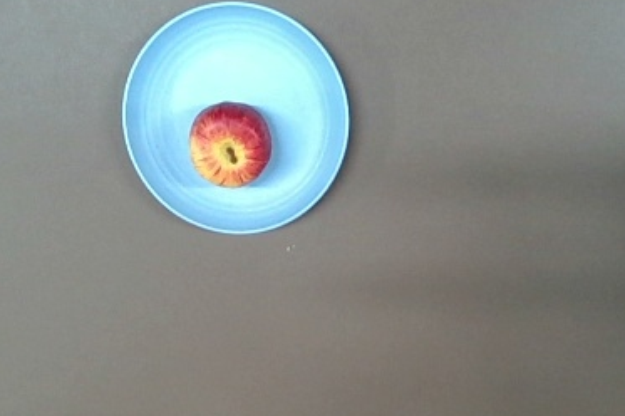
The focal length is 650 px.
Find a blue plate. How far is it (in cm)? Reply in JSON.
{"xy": [223, 51], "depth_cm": 57.1}
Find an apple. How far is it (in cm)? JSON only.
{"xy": [230, 143], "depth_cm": 53.8}
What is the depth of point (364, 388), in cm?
67.4
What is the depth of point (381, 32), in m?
0.574
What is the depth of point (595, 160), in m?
0.607
